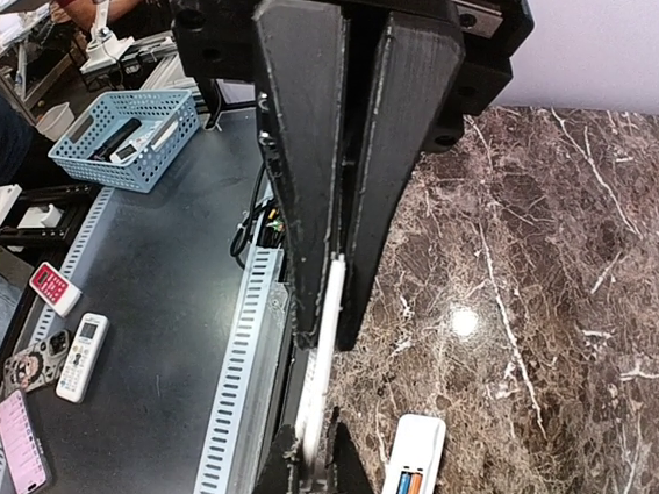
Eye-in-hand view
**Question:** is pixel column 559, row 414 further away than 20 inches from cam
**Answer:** no

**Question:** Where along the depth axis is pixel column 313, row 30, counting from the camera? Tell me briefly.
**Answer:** I'd estimate 3.0 inches.

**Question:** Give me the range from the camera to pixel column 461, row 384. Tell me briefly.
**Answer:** About 15.5 inches from the camera.

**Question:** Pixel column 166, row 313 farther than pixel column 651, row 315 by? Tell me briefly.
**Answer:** Pixel column 166, row 313 is farther by 5.0 inches.

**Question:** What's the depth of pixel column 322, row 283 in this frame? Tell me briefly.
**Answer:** Looks like 3.4 inches.

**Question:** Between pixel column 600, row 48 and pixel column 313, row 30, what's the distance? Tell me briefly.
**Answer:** About 28.9 inches, straight-line.

